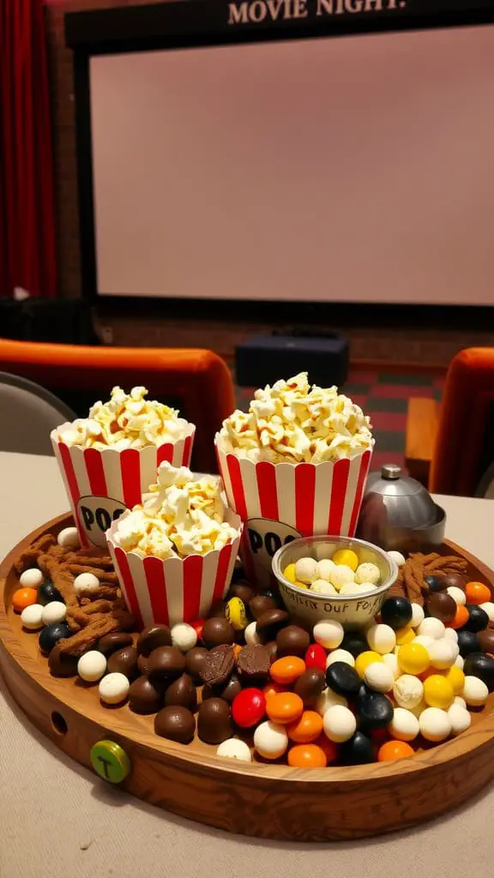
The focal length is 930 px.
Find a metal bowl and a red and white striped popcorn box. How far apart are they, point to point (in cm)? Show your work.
Metal bowl: at (333, 602), depth ~ 59.1 cm
Red and white striped popcorn box: at (291, 503), depth ~ 66.4 cm
Offset across the image ~ 6.2 cm
Depth offset = 66.4 - 59.1 = 7.3 cm
Distance = sqrt(offset across the image**2 + depth offset**2) = sqrt(6.2**2 + 7.3**2) = 9.6 cm
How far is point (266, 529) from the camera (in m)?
0.681
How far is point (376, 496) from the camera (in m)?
0.736
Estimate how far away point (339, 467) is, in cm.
65.2
